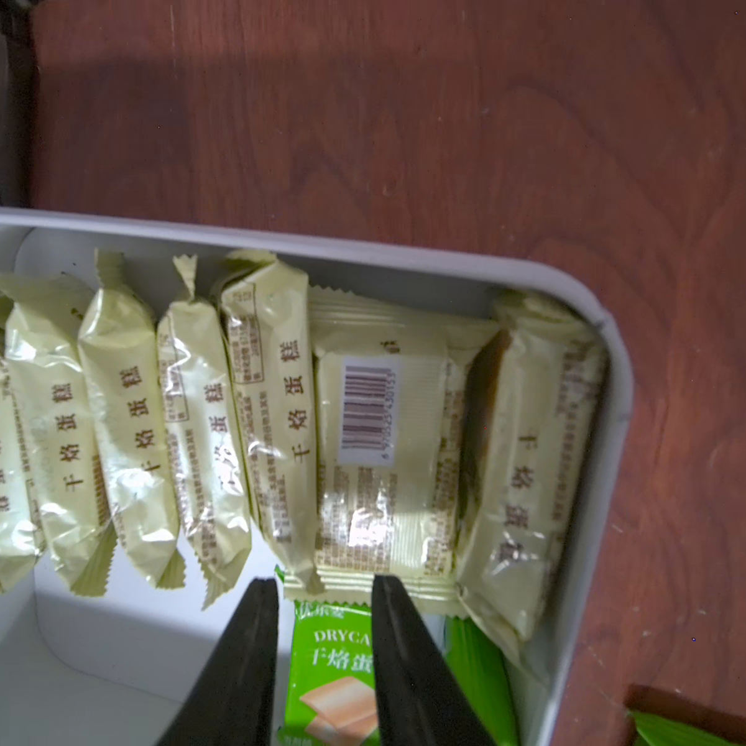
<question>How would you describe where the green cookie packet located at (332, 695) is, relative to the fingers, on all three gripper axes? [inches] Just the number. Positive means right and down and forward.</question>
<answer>(+0.0, +2.8, +0.8)</answer>
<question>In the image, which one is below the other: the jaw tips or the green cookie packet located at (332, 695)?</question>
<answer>the green cookie packet located at (332, 695)</answer>
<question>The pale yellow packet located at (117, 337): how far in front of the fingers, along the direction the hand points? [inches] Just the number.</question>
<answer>1.4</answer>
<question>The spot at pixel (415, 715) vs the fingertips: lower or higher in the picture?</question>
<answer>lower</answer>
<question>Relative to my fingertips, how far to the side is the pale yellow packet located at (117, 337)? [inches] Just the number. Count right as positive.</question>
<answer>-2.2</answer>
